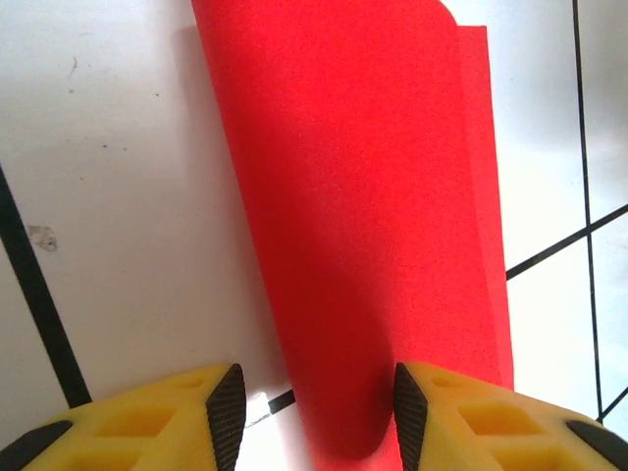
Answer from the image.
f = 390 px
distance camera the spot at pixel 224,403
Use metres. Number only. 0.080
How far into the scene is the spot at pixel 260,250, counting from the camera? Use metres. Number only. 0.091
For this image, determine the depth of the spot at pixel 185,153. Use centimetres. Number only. 8.3
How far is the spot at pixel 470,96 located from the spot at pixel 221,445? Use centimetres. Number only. 12.1
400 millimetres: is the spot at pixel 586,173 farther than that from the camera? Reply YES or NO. NO
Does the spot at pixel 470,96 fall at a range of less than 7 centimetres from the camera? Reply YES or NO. NO
